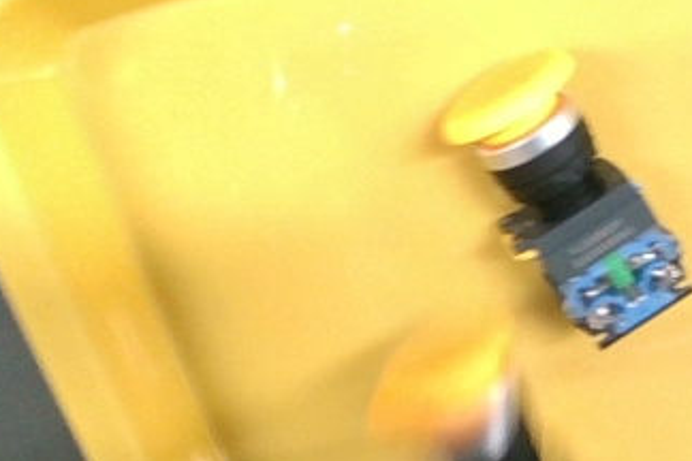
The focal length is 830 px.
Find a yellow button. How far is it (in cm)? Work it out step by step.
Pixel: (509, 101)
Edge pixels: (444, 139), (574, 61)
Size in the image = √((574 − 444)² + (139 − 61)²) = 152 px
Real size ≈ 4.2 cm
Depth = focal length × real size ÷ size in the image = 830 × 4.2 ÷ 152 = 22.9 cm
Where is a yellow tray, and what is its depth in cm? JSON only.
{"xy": [186, 82], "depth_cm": 22.7}
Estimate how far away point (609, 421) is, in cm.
27.8
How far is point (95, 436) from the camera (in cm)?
22.2
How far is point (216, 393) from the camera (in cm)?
25.6
